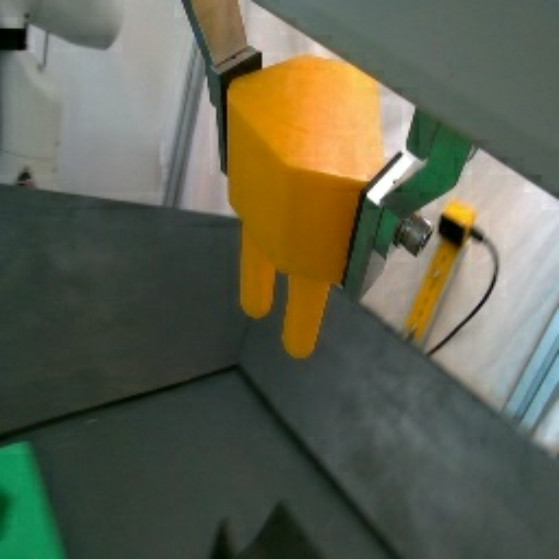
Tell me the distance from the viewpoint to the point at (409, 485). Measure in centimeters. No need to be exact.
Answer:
45 centimeters.
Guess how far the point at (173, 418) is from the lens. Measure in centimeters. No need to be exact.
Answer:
46 centimeters.
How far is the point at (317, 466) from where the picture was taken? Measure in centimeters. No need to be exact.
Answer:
49 centimeters.
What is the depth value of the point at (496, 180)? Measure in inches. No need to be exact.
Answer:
22 inches.
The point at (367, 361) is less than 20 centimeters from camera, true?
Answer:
Nope.
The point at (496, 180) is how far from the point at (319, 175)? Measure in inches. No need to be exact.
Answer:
22 inches.
